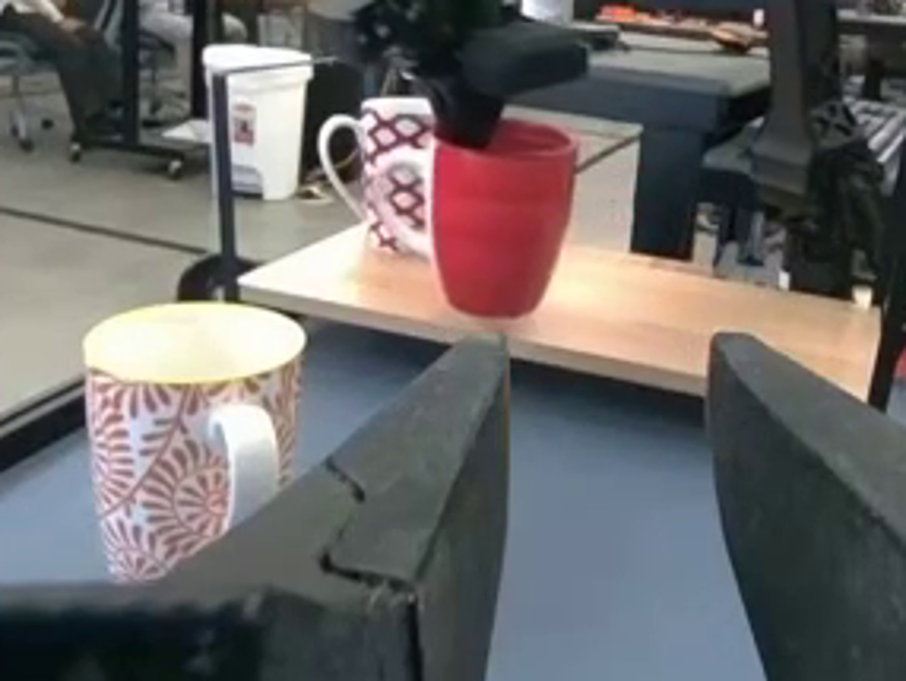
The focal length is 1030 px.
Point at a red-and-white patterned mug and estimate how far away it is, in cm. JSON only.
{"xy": [197, 359], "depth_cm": 38.5}
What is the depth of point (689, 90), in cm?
117.8
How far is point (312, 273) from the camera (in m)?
0.691
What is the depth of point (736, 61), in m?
1.363
